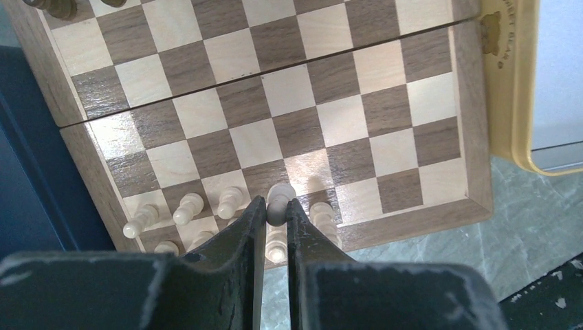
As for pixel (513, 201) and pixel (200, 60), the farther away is pixel (513, 201).
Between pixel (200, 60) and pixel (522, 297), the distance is 0.341 m.
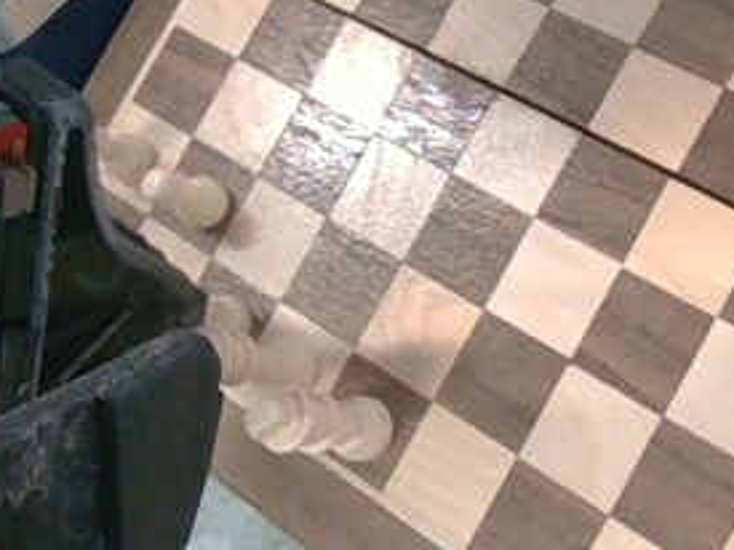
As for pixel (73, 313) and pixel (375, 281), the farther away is pixel (375, 281).
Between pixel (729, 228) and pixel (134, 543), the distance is 0.214 m.
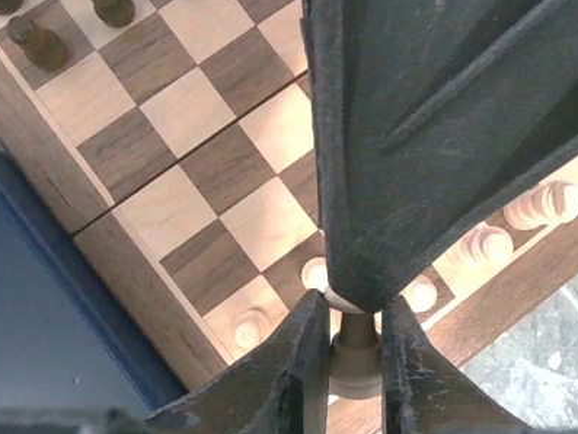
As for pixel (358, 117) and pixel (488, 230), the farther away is pixel (488, 230).
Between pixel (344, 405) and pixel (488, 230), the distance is 0.098 m.
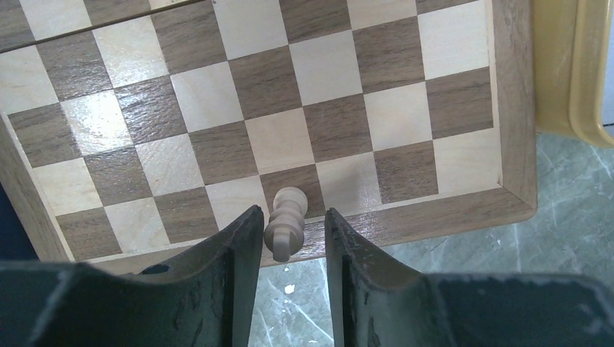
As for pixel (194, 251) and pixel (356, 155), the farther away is pixel (356, 155).
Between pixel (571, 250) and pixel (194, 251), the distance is 0.232 m.
